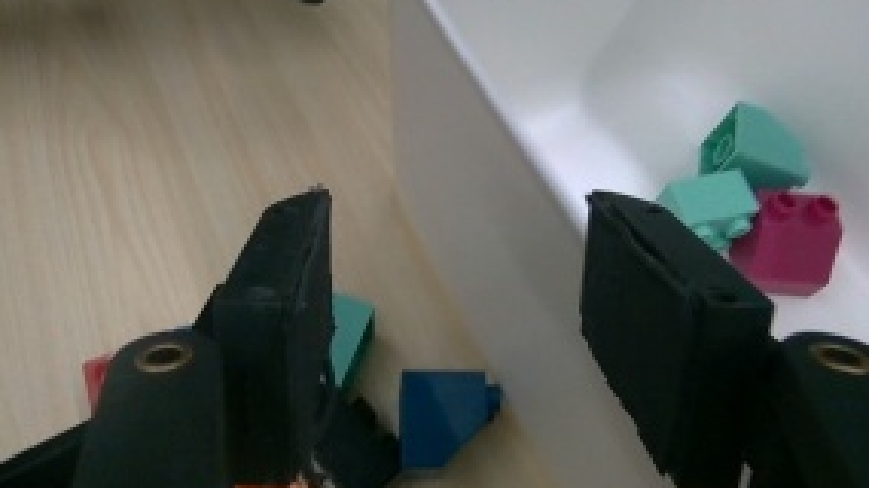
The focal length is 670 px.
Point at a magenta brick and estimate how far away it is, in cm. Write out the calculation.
Position in the image: (791, 242)
Opposite edges: (779, 295), (790, 195)
Apparent size = √((790 − 779)² + (295 − 195)²) = 101 px
True size ≈ 4.0 cm
Distance = focal length × true size / apparent size = 670 × 4.0 / 101 = 26.5 cm
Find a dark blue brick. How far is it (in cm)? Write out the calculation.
Position in the image: (443, 413)
Opposite edges: (400, 419), (492, 419)
Apparent size = 492 − 400 = 92 px
True size ≈ 3.0 cm
Distance = focal length × true size / apparent size = 670 × 3.0 / 92 = 21.8 cm
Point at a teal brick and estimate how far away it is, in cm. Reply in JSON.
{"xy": [355, 333], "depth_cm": 23.3}
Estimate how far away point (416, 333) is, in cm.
26.4
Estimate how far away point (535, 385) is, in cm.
20.2
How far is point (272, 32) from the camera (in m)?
0.344
